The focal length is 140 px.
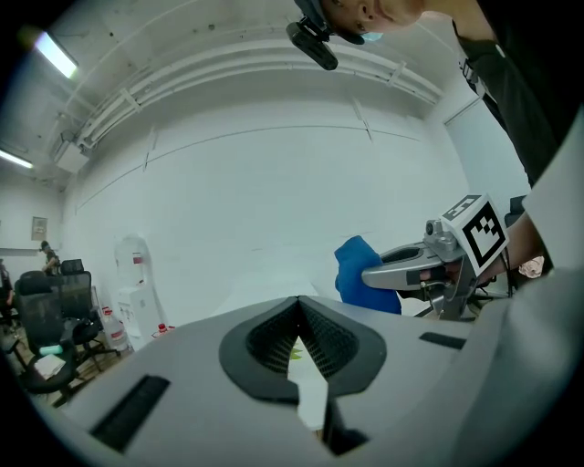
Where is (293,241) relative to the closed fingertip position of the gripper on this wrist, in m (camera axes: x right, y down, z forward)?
(-0.010, 0.013, 0.979)

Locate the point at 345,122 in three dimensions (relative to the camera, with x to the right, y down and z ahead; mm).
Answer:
(558, -1193, 1200)

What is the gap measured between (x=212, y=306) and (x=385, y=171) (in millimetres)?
2095

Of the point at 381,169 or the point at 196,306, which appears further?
the point at 381,169

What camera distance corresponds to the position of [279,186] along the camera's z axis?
1.110m

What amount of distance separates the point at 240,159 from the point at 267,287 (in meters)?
1.137

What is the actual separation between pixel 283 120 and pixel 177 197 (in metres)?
1.271

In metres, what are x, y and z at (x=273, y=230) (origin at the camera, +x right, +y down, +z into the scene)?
(-0.162, -0.021, 1.085)

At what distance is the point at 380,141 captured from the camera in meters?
1.214

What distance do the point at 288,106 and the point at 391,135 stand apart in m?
1.249

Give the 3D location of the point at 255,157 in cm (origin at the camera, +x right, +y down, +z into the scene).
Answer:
(-33.5, -67.4, 111.2)

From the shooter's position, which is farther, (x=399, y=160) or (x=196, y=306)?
(x=399, y=160)

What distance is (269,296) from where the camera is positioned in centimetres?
103.8

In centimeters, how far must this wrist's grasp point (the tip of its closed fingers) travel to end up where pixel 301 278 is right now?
101.6

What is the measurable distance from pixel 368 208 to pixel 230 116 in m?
1.691

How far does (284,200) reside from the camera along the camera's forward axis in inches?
43.52

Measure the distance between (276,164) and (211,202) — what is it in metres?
0.658

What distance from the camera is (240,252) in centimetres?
105.9

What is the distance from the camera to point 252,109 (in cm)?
114.6

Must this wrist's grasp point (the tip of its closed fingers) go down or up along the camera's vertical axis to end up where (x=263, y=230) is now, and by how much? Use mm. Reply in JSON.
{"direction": "up", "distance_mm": 74}

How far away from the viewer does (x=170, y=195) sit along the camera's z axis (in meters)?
1.045

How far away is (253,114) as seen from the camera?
1142mm

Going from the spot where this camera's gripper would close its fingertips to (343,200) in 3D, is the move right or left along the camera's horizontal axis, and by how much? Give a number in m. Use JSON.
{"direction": "right", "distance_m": 0.424}

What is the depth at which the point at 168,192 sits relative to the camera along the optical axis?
3.429 ft
